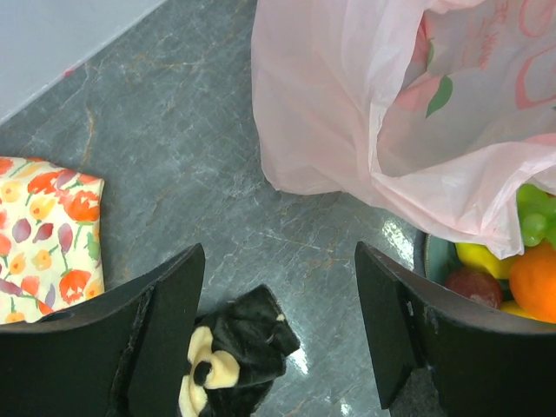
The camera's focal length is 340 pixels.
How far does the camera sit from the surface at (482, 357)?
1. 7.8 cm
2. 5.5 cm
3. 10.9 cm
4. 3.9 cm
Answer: 2
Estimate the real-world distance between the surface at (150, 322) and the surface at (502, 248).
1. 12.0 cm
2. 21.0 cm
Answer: 2
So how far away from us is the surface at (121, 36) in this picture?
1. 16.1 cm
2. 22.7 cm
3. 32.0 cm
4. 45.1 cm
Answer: 4
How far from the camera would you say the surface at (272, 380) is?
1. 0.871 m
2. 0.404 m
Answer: 2
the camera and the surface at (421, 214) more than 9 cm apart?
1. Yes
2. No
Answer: 1
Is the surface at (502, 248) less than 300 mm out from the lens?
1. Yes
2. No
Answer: 1
